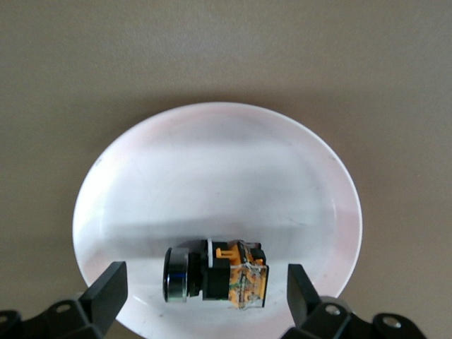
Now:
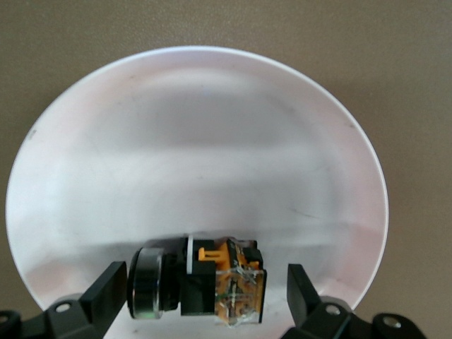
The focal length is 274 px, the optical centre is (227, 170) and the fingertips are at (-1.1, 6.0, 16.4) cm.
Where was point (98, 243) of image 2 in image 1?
[135, 243]
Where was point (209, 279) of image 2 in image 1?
[225, 272]
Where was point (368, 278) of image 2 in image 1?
[347, 274]
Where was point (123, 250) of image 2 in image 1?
[154, 248]
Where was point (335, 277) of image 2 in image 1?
[322, 273]
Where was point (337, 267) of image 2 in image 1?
[324, 265]
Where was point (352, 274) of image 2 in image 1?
[335, 271]
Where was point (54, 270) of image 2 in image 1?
[101, 262]
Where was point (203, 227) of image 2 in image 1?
[218, 231]
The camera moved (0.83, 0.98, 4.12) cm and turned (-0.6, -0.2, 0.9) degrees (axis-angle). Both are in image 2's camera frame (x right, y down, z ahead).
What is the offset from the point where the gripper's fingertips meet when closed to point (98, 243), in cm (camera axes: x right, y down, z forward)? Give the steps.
In image 1: (135, 243)
Lens distortion: small
With the camera's turn undone = (135, 243) rotated by (0.6, 0.2, -0.9) degrees = (137, 241)
Parallax in x = 137 - 98 = 39 px
Pixels from centre = 137 - 227 = -90 px
Depth = (focal length × move right - pixels from centre × move ahead) / parallax = (274 × 0.83 - (-90) × 4.12) / 39 = (227.42 - (-370.8)) / 39 = 598.22 / 39 = 15.3 cm
Right of the camera = (x - centre x) × depth / focal length = (98 - 227) × 15.3 / 274 = -7.2 cm
Down from the camera = (y - centre y) × depth / focal length = (243 - 170) × 15.3 / 274 = 4.1 cm
From the fingertips = (right, down, depth) - fingertips = (-7.2, 4.1, 15.3) - (-1.1, 6.0, 16.4) = (-6.1, -1.9, -1.1) cm
Between the fingers? no
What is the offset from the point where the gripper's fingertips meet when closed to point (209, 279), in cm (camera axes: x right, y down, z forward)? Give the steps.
In image 1: (225, 272)
Lens distortion: small, but there's too little parallax to triangulate reliably
Depth ≈ 12.7 cm
Right of the camera = (x - centre x) × depth / focal length = (209 - 227) × 12.7 / 274 = -0.8 cm
Down from the camera = (y - centre y) × depth / focal length = (279 - 170) × 12.7 / 274 = 5.1 cm
From the fingertips = (right, down, depth) - fingertips = (-0.8, 5.1, 12.7) - (-1.1, 6.0, 16.4) = (0.3, -0.9, -3.7) cm
Between the fingers? maybe
